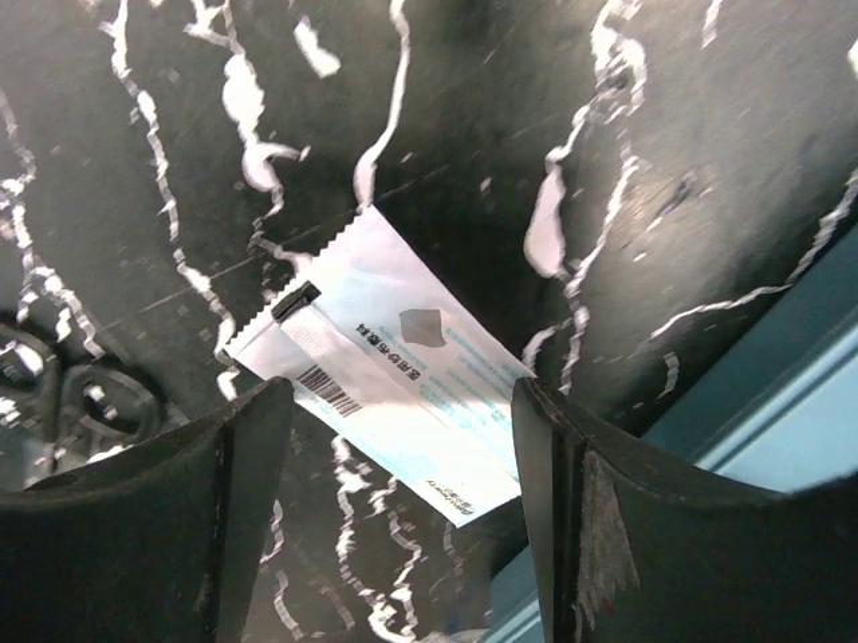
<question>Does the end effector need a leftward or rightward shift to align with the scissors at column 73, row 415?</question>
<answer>left</answer>
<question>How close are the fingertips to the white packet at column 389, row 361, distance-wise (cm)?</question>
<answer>0.8 cm</answer>
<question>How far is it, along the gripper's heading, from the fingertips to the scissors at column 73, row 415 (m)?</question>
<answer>0.006 m</answer>
